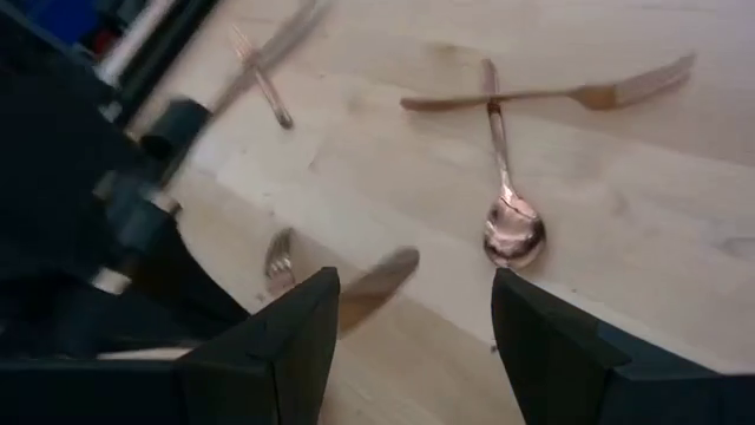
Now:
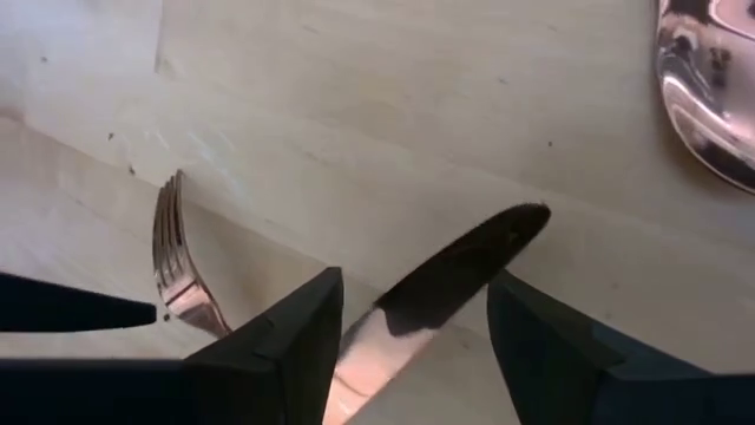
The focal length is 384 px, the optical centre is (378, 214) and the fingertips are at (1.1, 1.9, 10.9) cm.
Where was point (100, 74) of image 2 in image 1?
[274, 165]
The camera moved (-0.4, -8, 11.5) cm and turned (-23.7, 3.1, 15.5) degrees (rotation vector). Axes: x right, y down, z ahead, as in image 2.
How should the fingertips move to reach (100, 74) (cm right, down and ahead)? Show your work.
Same point in image 1: (274, 165)
Lens distortion: small
Without the rotation = (274, 165) rotated by (23.7, -3.1, -15.5) degrees = (201, 23)
Shift in x = 201 - 100 = 101 px
Pixels from centre = 201 - 378 = -177 px
Depth = (focal length * move right - pixels from centre * move ahead) / shift = (384 * (-0.4) - (-177) * 11.5) / 101 = (-153.6 - (-2035.5)) / 101 = 1881.9 / 101 = 18.6 cm
Right of the camera: about -13.6 cm
Down from the camera: about -6.9 cm
From the fingertips = (right, down, depth) - fingertips = (-13.6, -6.9, 18.6) - (1.1, 1.9, 10.9) = (-14.7, -8.8, 7.7) cm
Is that point where the fingertips would close? no
